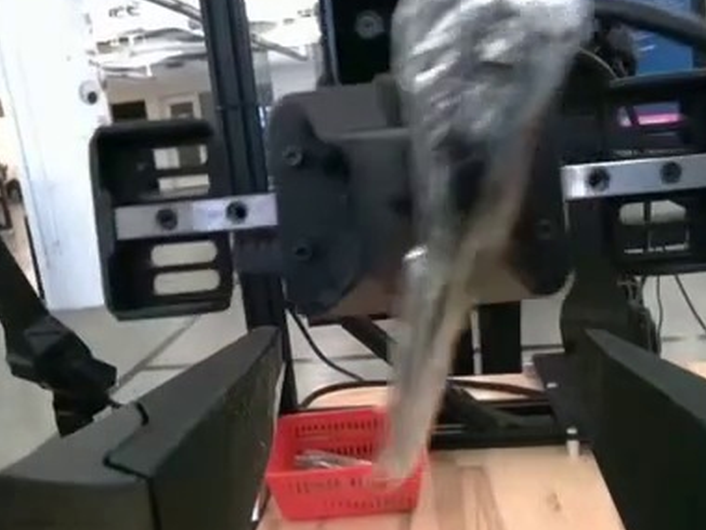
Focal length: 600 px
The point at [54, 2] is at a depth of 4.00 meters.
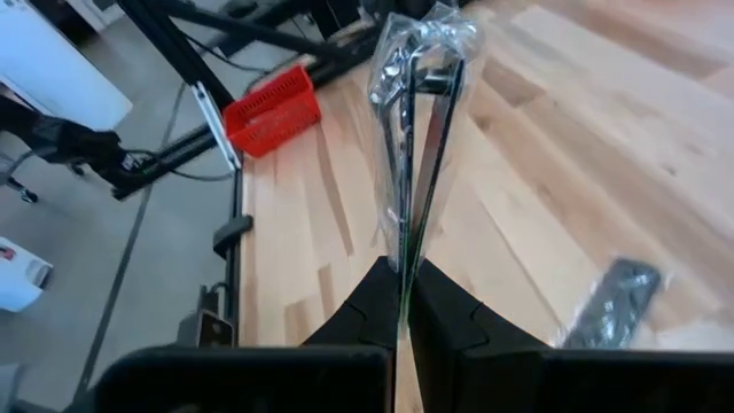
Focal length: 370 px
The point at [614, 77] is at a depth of 0.38 meters.
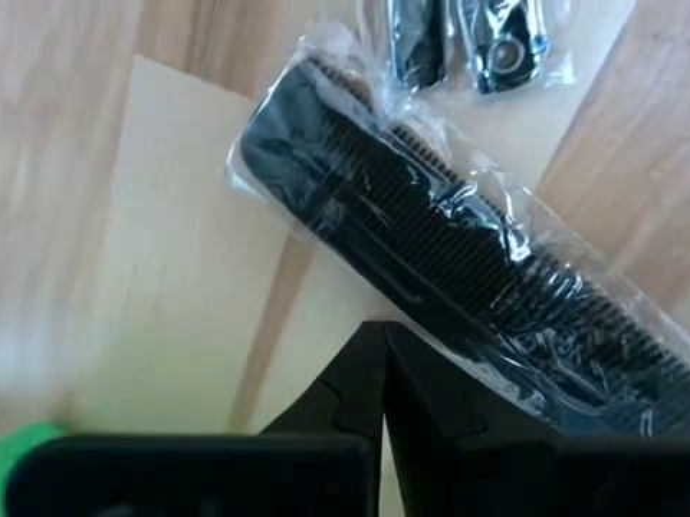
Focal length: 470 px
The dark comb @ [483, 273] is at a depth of 0.10 meters.
